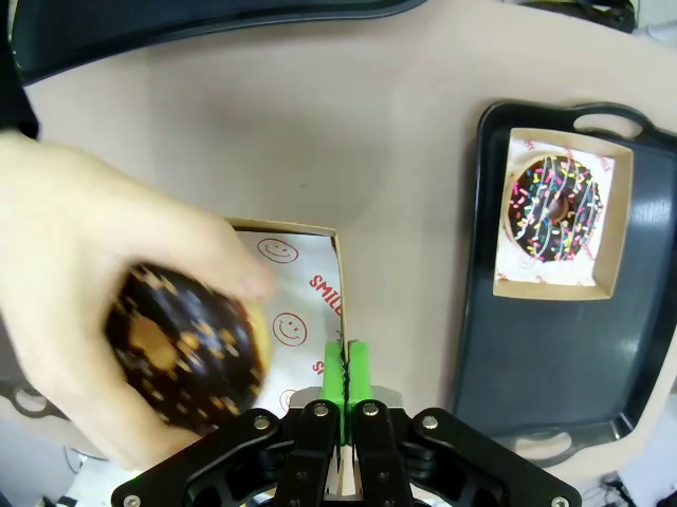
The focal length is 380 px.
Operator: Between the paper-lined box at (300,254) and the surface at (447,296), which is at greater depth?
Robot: That's the surface at (447,296).
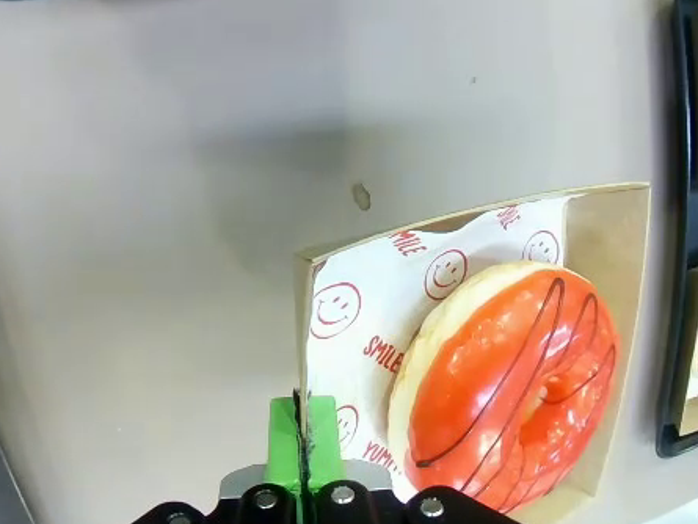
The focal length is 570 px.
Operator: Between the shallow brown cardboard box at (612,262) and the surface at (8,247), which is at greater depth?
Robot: That's the surface at (8,247).
